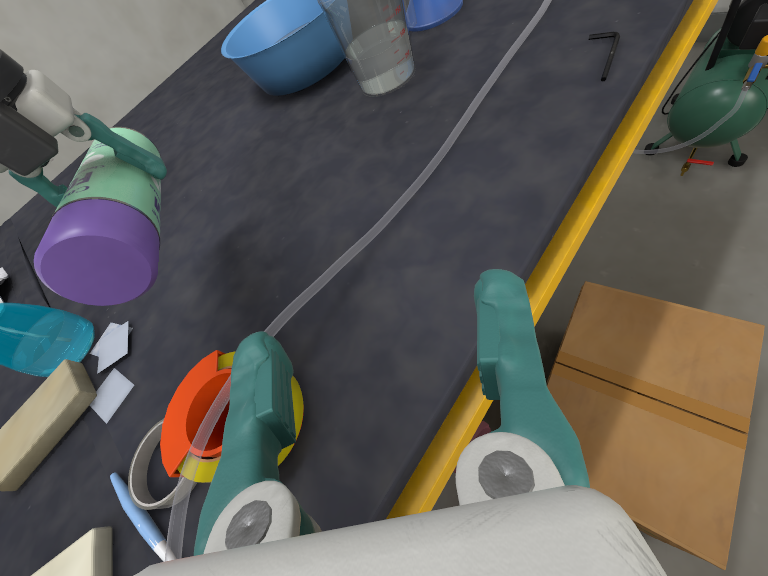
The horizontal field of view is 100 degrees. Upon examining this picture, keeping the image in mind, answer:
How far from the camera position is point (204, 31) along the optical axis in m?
2.611

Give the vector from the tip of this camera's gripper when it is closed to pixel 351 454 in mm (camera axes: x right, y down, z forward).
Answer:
(-26, 130, 154)

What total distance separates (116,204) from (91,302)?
0.072 meters

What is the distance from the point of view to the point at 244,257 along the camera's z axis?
459 millimetres

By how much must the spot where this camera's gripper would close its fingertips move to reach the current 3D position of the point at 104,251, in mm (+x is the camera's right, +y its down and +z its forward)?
(-181, -38, 88)

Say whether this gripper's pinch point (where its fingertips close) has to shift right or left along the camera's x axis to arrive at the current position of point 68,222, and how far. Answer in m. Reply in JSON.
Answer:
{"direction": "left", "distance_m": 0.198}

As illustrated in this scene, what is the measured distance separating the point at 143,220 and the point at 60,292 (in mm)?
70

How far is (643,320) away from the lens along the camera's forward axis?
2.095ft

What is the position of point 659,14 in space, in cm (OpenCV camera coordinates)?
(34.9, -34.7, 40.8)

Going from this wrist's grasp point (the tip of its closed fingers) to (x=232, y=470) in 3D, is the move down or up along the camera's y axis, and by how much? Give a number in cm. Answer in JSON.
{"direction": "down", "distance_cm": 3.0}

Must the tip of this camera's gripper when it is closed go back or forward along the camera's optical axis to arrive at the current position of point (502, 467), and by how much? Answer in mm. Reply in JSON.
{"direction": "back", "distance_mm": 64}

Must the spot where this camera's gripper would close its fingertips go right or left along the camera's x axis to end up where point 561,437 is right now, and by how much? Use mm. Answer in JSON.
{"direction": "right", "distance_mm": 37}

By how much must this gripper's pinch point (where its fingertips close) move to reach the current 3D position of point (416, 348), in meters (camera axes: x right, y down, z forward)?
(0.033, 0.043, 0.181)

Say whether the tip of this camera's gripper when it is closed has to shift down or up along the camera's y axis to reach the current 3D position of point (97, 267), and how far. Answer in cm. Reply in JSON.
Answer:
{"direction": "up", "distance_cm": 2.7}

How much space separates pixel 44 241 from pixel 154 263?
0.056 meters

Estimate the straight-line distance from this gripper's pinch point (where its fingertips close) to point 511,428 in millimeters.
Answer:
65

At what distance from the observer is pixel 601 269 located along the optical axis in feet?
3.349

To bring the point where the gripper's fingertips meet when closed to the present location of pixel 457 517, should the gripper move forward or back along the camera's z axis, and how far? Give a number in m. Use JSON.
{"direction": "back", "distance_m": 0.081}

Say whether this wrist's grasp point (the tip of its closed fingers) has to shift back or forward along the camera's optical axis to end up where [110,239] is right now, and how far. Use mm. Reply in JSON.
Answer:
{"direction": "forward", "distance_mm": 86}

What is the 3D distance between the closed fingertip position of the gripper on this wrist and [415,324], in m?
0.197
